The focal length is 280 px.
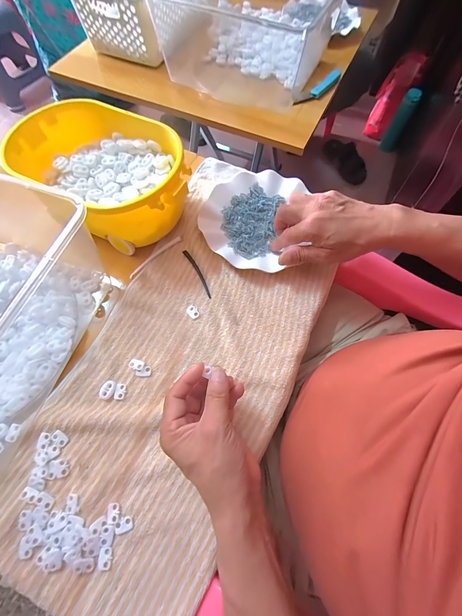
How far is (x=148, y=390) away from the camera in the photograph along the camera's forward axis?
0.34 meters

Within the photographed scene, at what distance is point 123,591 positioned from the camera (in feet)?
0.85

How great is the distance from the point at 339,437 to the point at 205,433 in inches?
4.84

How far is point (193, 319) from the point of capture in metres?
0.38

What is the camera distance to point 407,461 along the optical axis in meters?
0.20

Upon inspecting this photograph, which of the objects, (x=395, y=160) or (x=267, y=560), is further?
(x=395, y=160)

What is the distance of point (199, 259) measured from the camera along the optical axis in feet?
1.36

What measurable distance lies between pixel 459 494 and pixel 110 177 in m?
0.51

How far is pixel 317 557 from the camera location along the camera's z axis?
23.3cm

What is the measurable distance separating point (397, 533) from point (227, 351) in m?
0.23

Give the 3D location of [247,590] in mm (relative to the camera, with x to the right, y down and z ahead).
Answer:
(13, 226, 215)

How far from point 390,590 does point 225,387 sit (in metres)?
0.18

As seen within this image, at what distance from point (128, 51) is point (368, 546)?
897 millimetres

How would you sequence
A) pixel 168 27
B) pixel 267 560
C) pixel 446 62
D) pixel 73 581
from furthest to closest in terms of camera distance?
pixel 446 62 > pixel 168 27 > pixel 73 581 > pixel 267 560

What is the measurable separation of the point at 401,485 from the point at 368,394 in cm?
7.8

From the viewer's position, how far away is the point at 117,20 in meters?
0.57

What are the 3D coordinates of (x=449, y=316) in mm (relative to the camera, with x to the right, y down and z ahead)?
(317, 13, 394)

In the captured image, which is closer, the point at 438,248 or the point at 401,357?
the point at 401,357

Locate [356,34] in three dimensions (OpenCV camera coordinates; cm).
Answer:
(31.3, -68.1, 69.9)

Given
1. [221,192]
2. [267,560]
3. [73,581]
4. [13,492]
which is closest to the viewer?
[267,560]

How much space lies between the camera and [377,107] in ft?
4.02

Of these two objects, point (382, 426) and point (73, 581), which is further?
point (73, 581)

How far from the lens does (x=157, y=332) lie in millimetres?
369
